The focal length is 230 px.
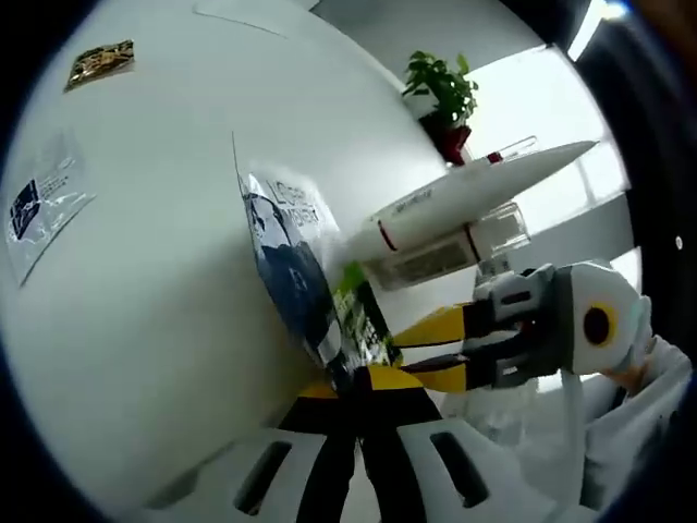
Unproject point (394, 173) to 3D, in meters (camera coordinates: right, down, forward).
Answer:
(0.059, -0.125, 0.310)

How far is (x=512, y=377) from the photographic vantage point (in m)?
0.12

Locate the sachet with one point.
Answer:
[294,278]

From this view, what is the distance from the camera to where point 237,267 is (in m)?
0.10

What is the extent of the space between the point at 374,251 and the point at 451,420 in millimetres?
125

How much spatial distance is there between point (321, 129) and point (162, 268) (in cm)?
19.8

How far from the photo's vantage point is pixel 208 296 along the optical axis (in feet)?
0.29

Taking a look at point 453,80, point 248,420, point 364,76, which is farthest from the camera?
point 453,80

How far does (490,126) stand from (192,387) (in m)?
2.60

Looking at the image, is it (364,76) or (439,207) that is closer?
(439,207)

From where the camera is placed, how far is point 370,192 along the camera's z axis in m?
0.23

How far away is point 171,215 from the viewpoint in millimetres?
83

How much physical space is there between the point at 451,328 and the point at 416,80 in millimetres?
938

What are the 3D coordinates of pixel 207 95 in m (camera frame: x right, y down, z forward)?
(-0.107, -0.122, 0.110)

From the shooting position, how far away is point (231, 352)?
3.43 inches

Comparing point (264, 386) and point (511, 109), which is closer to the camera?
point (264, 386)

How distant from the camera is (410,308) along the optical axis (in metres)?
0.21

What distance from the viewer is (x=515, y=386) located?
0.11 m
